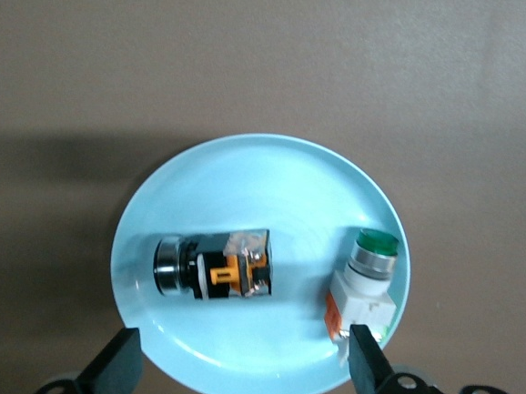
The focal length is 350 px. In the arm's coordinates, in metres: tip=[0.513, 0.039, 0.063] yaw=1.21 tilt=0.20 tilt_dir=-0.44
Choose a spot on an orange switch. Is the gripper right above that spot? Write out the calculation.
Orange switch: pixel (214, 266)
Going straight down, the gripper lands at: (252, 291)
Offset right in the image ≈ -0.021 m
Offset up in the image ≈ 0.016 m
Image right, in the arm's axes = (cos(yaw), sin(yaw)) = (cos(1.21), sin(1.21)) = (0.353, 0.936)
Image up, in the arm's axes = (-sin(yaw), cos(yaw)) = (-0.936, 0.353)
Move = offset right × image right + offset up × image up = -0.021 × (0.353, 0.936) + 0.016 × (-0.936, 0.353) = (-0.022, -0.014) m
Target = tip + move = (0.513, 0.039) + (-0.022, -0.014) = (0.491, 0.025) m
Length of the move = √((-0.022)² + (-0.014)²) = 0.026 m
Lined up (within 0.02 m)? 0.026 ≥ 0.02, so no
